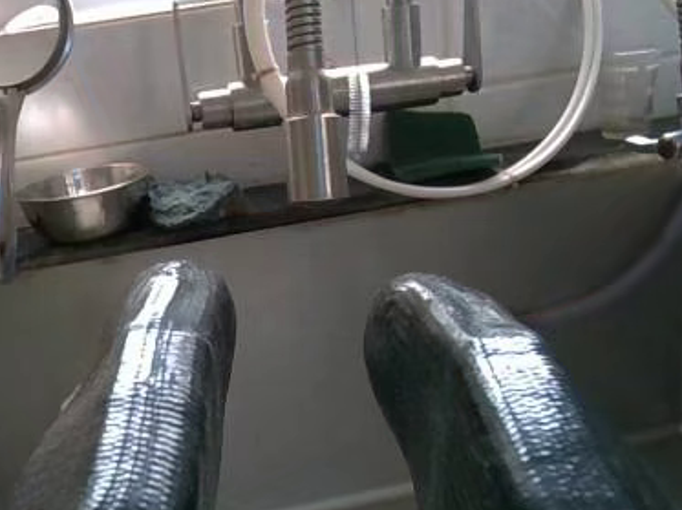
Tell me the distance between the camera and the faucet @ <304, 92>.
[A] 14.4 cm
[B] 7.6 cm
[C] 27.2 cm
[C] 27.2 cm
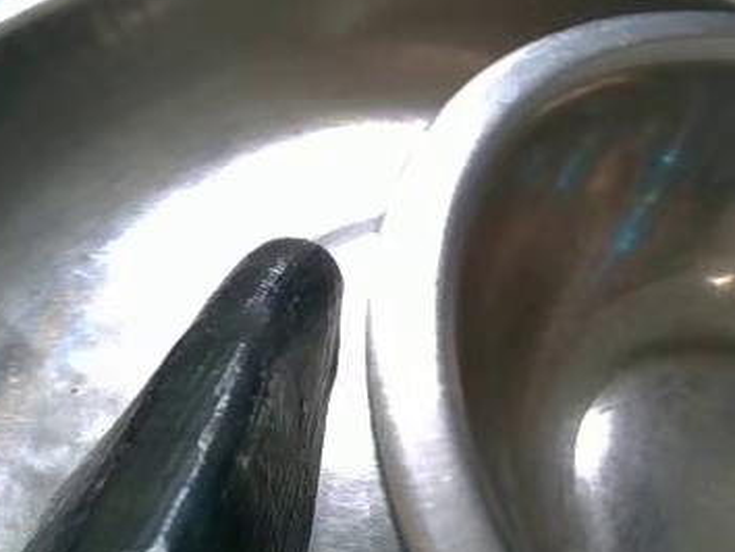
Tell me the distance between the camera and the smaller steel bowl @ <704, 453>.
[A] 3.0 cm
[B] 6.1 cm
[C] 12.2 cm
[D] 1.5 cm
[C] 12.2 cm
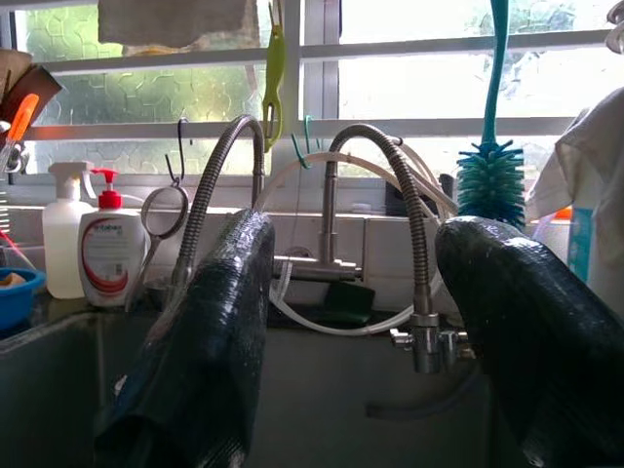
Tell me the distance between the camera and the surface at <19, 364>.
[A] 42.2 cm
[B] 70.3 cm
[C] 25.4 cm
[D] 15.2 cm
[A] 42.2 cm
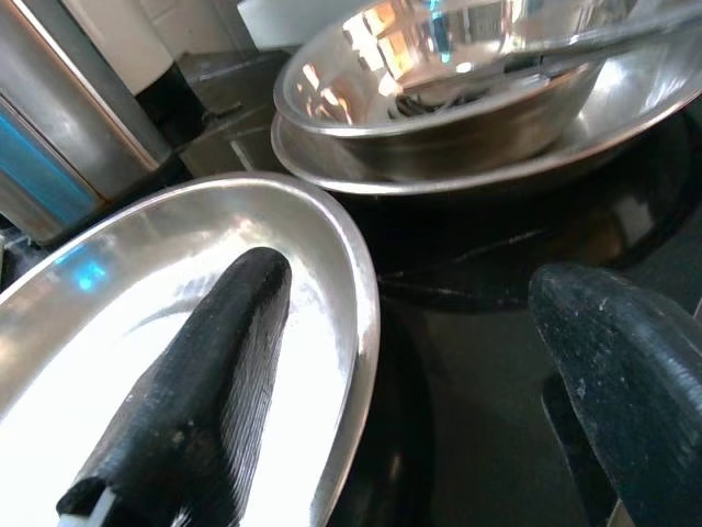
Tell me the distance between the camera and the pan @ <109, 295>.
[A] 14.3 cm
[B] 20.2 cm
[B] 20.2 cm
